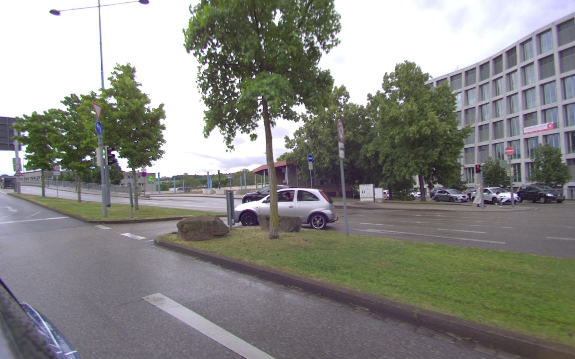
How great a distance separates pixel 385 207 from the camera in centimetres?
2100

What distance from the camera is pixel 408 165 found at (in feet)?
74.5

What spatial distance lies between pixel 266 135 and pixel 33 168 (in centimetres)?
2853

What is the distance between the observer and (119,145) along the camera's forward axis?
14.9 m

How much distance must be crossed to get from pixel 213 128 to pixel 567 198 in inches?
1170

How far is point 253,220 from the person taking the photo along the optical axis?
35.0 feet

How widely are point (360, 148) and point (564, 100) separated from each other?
34102 mm

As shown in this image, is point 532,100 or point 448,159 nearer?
point 448,159

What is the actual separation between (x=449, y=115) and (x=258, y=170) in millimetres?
22913

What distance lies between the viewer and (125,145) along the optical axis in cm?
1517

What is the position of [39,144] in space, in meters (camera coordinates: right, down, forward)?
(-21.66, -2.95, 26.53)

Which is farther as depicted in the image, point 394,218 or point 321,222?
point 394,218

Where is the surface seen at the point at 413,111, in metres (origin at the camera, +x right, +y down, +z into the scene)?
(9.15, -4.57, 21.04)

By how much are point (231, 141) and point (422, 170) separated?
18858 mm

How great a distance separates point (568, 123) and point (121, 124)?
176ft

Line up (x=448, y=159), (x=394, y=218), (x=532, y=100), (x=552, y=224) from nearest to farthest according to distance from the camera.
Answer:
(x=552, y=224)
(x=394, y=218)
(x=448, y=159)
(x=532, y=100)

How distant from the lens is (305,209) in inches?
400

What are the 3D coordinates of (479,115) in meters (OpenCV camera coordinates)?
(35.71, -11.19, 54.27)

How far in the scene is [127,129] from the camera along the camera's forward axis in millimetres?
14980

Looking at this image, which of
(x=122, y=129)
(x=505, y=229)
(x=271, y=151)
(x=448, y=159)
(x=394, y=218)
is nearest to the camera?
(x=271, y=151)

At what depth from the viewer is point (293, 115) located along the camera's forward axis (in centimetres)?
685

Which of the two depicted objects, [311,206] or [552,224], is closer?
[311,206]

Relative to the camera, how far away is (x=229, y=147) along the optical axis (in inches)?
340
